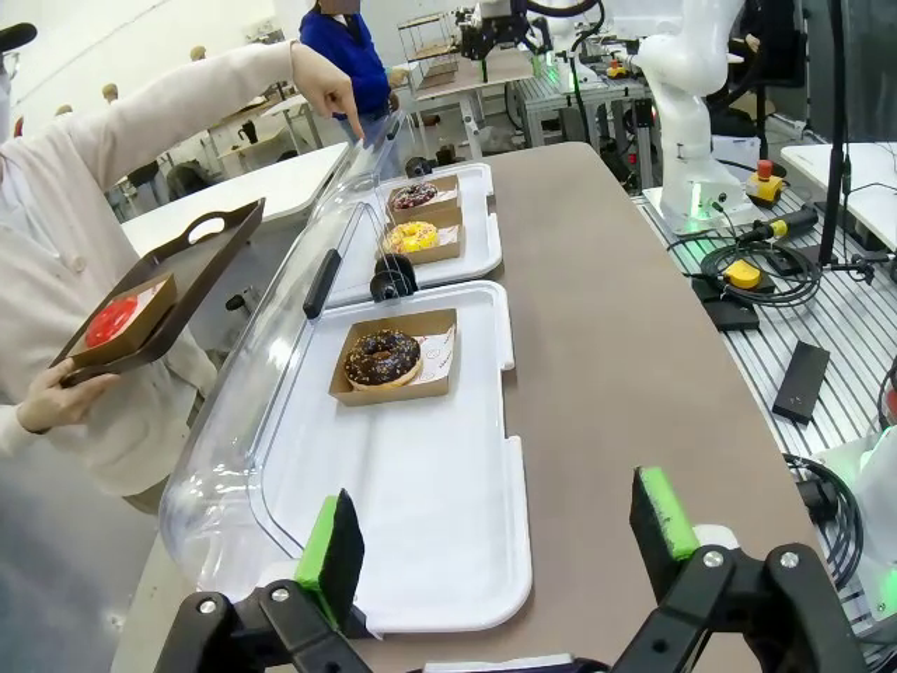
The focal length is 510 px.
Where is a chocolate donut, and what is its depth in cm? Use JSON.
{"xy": [384, 358], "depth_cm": 58.9}
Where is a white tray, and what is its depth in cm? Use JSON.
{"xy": [428, 468], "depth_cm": 48.4}
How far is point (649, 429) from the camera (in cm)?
45.9
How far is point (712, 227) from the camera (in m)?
0.944
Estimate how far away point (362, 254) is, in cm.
86.1
